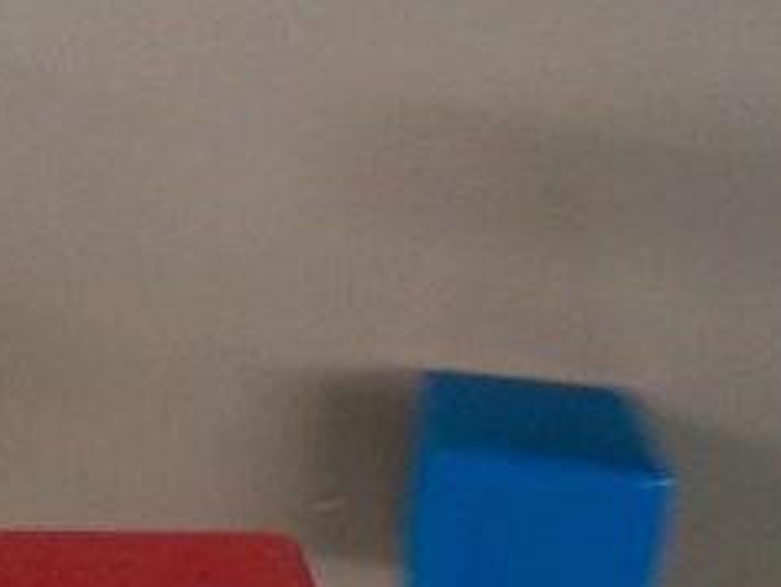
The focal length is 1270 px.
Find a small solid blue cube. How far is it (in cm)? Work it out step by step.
Pixel: (539, 480)
Opposite edges: (411, 510), (662, 534)
Apparent span = √((662 − 411)² + (534 − 510)²) = 252 px
Real span ≈ 5.1 cm
Distance from the camera = focal length × real span ÷ apparent span = 1270 × 5.1 ÷ 252 = 25.7 cm
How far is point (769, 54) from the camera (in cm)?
27.6
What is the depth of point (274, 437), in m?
0.320
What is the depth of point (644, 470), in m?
0.259
